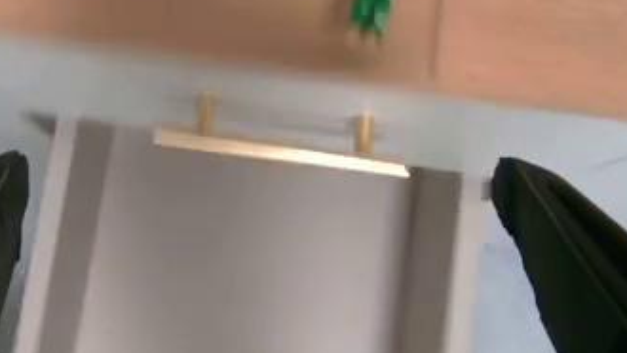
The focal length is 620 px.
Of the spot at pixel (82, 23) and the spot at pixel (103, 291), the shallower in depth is the spot at pixel (82, 23).
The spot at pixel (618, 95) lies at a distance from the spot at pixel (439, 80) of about 7 centimetres.
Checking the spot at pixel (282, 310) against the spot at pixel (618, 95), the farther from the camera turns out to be the spot at pixel (282, 310).
